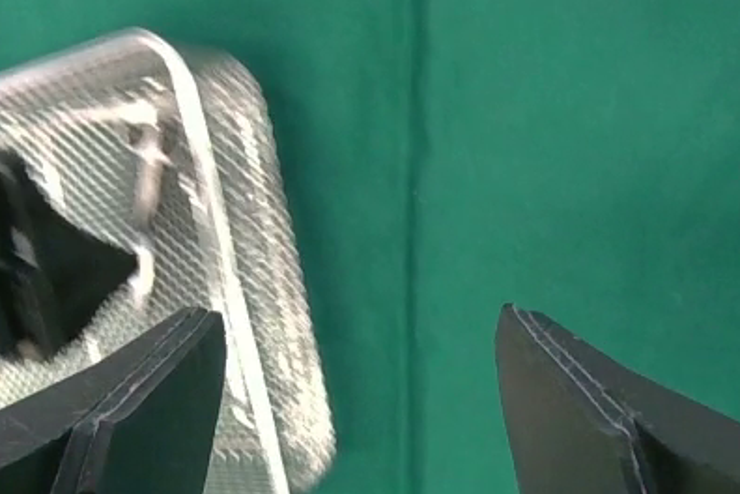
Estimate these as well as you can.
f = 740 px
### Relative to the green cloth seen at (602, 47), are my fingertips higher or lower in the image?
lower

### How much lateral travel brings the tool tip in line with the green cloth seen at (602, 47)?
4.1 inches to the right

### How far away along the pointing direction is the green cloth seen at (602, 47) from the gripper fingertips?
6.8 inches

